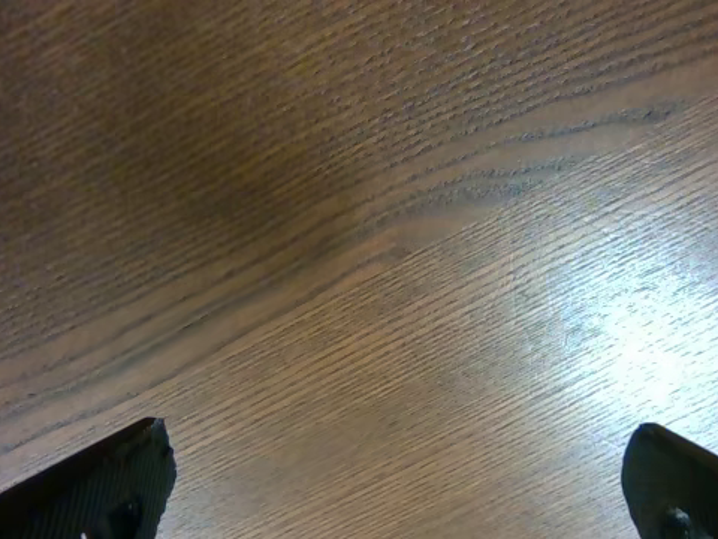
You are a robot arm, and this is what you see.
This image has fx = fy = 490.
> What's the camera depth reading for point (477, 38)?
14.2 cm.
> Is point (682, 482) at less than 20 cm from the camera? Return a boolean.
True
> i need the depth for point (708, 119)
14.9 cm.
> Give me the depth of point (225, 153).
15.0 cm.
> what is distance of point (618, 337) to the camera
16.8 cm.
